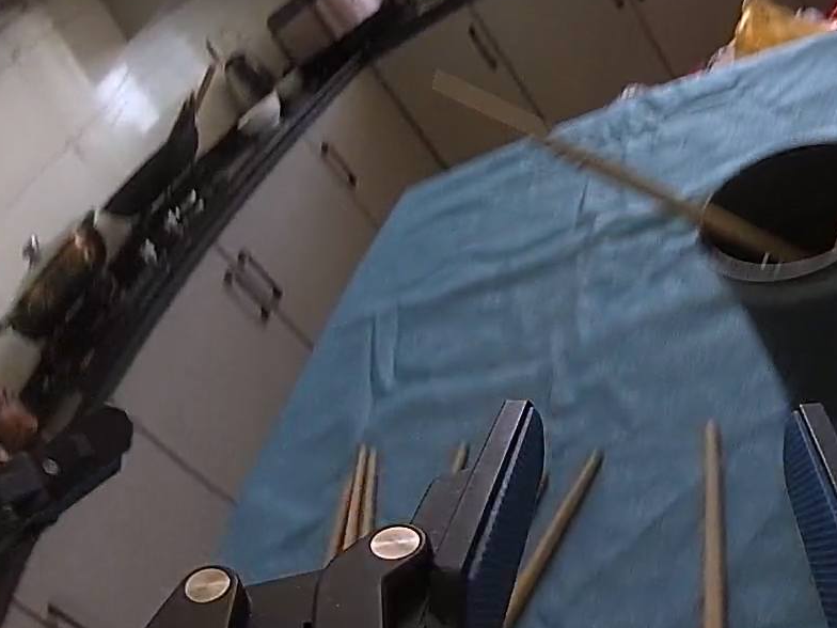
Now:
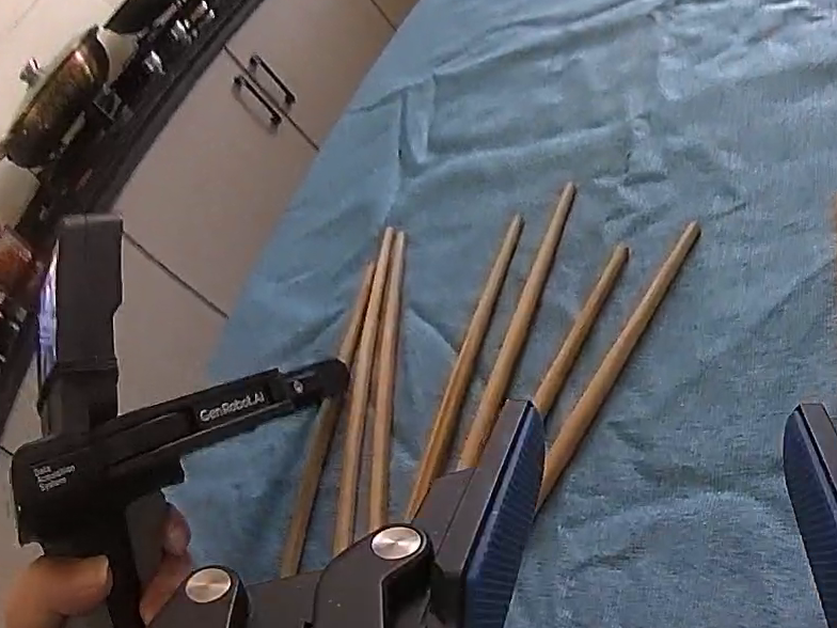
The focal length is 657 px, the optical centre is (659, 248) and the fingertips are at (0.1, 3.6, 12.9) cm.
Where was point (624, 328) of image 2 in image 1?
[543, 537]
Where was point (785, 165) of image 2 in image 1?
[671, 396]
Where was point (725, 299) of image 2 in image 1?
[619, 514]
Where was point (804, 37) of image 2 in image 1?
[693, 274]
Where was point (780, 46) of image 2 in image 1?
[674, 283]
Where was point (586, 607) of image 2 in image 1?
out of view
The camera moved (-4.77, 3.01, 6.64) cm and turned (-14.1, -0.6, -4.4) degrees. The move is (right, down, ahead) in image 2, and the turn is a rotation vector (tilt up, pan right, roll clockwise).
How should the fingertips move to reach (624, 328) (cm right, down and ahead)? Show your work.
In image 1: (543, 537)
Lens distortion: too large to triangulate
Depth ≈ 25.3 cm
Right of the camera = (x - centre x) · depth / focal length = (624 - 659) · 25.3 / 657 = -1.3 cm
Down from the camera = (y - centre y) · depth / focal length = (328 - 248) · 25.3 / 657 = 3.1 cm
From the fingertips = (right, down, depth) - fingertips = (-1.3, 3.1, 25.3) - (0.1, 3.6, 12.9) = (-1.4, -0.5, 12.4) cm
Between the fingers? no
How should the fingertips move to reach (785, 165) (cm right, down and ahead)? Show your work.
In image 1: (671, 396)
Lens distortion: small
Without the rotation = (671, 396) rotated by (14.1, 0.6, 4.4) degrees = (673, 233)
Disparity in x = 673 - 785 = -112 px
Pixels from centre = 673 - 659 = 14 px
Depth = (focal length · move right - pixels from centre · move ahead) / disparity = (657 · (-4.77) - 14 · 6.64) / (-112) = (-3133.89 - 92.96) / (-112) = -3226.85 / (-112) = 28.8 cm
Right of the camera = (x - centre x) · depth / focal length = (785 - 659) · 28.8 / 657 = 5.5 cm
Down from the camera = (y - centre y) · depth / focal length = (165 - 248) · 28.8 / 657 = -3.6 cm
From the fingertips = (right, down, depth) - fingertips = (5.5, -3.6, 28.8) - (0.1, 3.6, 12.9) = (5.4, -7.2, 15.9) cm
Between the fingers? no
